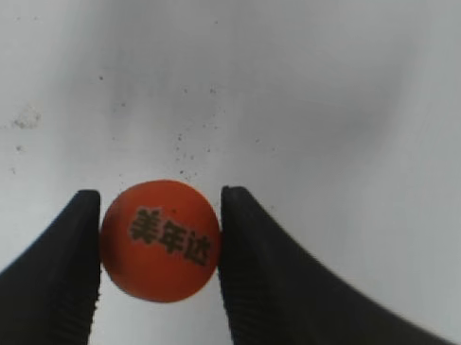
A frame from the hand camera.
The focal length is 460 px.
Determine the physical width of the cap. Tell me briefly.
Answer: The cap is roughly 1.1 in across.
